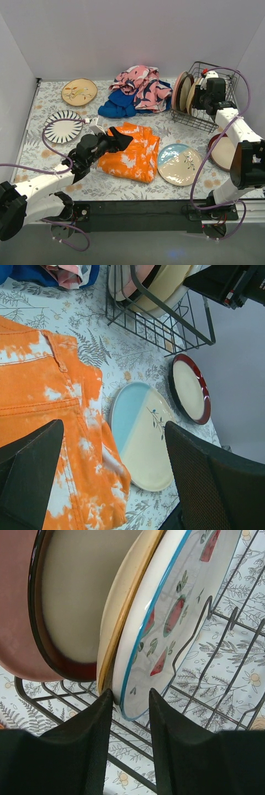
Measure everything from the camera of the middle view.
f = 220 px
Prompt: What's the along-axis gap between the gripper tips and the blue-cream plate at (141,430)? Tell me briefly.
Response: 5.3 inches more.

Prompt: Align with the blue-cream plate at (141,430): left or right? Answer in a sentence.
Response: The answer is right.

